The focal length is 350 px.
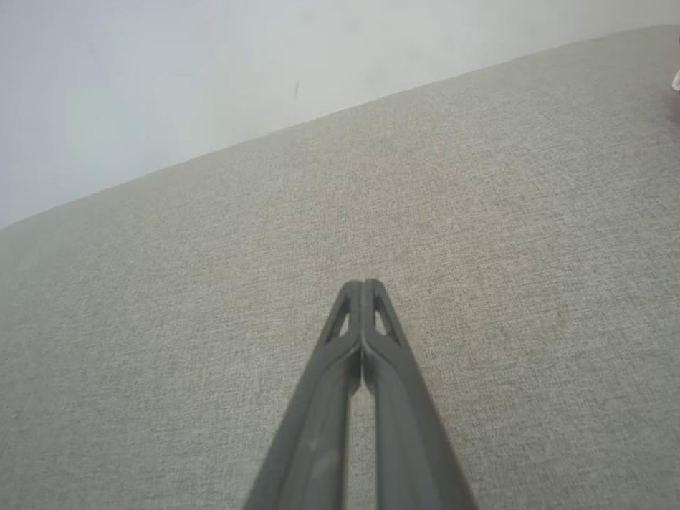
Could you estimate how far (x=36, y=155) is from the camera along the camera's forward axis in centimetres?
67.6

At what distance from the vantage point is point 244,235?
24.5cm

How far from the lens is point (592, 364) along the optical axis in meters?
0.12

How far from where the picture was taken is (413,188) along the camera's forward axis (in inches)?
8.79

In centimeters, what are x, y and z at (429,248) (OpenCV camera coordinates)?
(4.7, -0.4, 18.2)

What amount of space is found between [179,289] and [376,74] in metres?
0.47

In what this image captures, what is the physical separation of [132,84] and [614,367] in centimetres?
71.3

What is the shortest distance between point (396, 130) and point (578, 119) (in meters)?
0.14

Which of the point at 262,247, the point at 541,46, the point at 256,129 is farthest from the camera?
the point at 256,129

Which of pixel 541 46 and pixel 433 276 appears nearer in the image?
pixel 433 276

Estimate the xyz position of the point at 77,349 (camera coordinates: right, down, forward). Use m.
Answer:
(-0.161, 0.058, 0.221)

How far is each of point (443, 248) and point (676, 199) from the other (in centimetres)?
11.6

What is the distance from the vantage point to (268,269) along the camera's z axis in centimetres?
21.1

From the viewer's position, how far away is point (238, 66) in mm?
566

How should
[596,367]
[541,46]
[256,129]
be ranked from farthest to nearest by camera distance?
[256,129] > [541,46] > [596,367]

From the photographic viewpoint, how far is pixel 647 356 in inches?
4.50

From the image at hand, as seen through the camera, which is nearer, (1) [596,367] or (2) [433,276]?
(1) [596,367]

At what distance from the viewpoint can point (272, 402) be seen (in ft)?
0.50

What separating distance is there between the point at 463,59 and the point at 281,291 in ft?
1.69

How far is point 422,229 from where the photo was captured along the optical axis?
19.3cm

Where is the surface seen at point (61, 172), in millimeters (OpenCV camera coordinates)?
(-515, -153, 695)

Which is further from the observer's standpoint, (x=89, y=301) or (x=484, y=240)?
(x=89, y=301)

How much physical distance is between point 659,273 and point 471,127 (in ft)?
0.55
